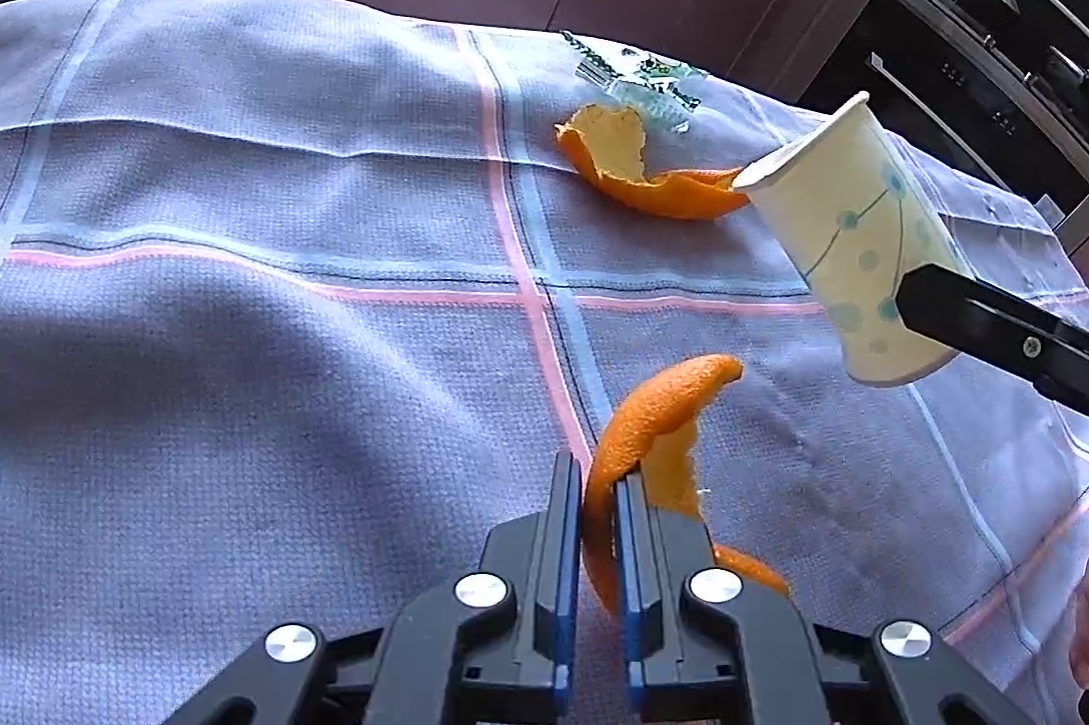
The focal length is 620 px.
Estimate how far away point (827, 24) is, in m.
1.395
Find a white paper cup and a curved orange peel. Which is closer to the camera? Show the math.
White paper cup: at (838, 199), depth ≈ 15.1 cm
Curved orange peel: at (605, 141), depth ≈ 24.4 cm
Comparison: 15.1 < 24.4
Closer to the camera: white paper cup
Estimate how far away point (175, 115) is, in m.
0.158
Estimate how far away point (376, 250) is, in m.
0.177
